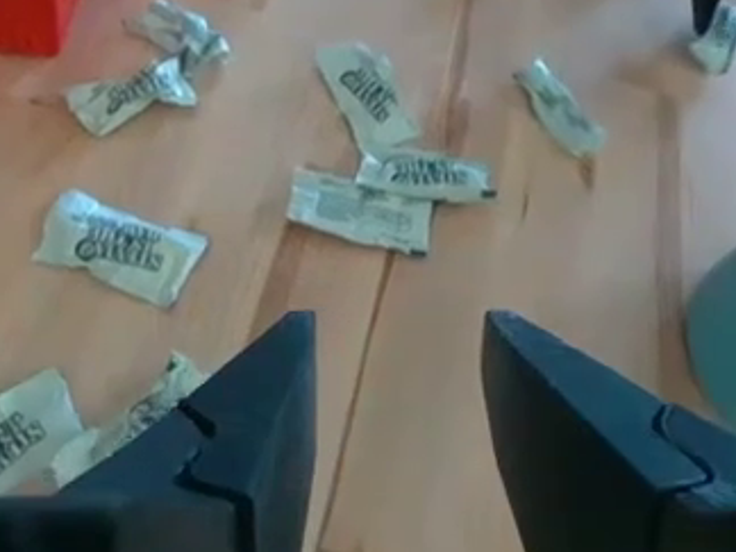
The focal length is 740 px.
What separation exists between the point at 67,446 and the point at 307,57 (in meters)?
0.204

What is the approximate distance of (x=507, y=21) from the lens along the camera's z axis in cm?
38.9

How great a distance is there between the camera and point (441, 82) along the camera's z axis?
35.9cm

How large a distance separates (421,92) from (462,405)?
0.504 ft

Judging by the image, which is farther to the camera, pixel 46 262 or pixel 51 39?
pixel 51 39

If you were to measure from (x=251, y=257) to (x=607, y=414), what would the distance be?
0.230 meters

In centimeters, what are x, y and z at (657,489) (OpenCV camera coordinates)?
(2.4, 1.8, 6.4)

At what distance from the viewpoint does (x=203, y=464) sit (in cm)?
6.4

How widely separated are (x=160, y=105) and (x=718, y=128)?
28.1cm

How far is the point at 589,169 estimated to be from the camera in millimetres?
353

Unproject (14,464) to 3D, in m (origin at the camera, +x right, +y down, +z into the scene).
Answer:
(-0.113, 0.060, 0.237)

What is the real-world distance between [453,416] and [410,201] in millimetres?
93

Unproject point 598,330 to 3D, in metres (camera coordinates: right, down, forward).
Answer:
(0.095, 0.022, 0.313)

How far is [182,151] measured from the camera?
0.310 meters

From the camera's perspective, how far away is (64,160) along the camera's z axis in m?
0.296

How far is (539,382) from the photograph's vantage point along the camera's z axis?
3.40 inches

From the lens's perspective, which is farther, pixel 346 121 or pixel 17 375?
pixel 346 121

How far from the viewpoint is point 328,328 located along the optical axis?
287 millimetres

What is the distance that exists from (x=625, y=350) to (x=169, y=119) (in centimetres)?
21.6

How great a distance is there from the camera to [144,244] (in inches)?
11.11

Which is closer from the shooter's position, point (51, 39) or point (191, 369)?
point (191, 369)

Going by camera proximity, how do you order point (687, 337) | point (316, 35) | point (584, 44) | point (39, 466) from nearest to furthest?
point (39, 466) < point (687, 337) < point (316, 35) < point (584, 44)

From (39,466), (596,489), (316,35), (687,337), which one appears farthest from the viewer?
(316,35)
